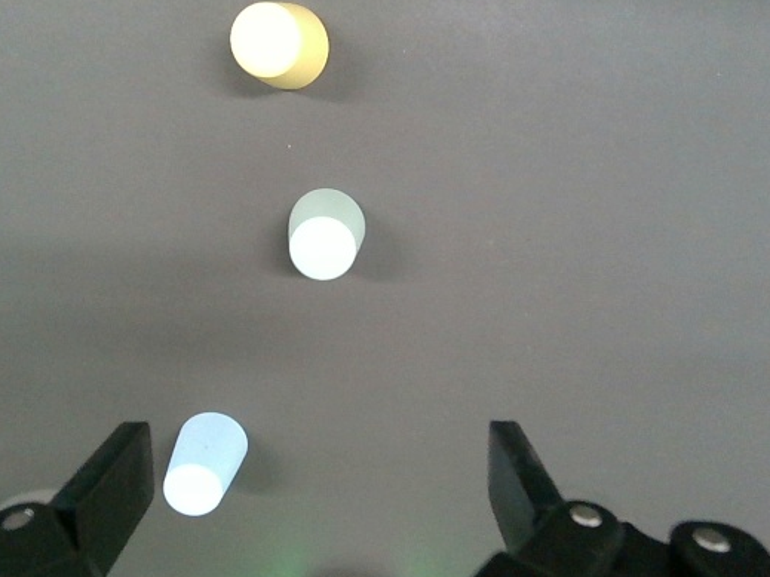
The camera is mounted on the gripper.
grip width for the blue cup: 6.7 cm
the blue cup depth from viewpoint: 54.9 cm
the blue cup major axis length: 10.6 cm
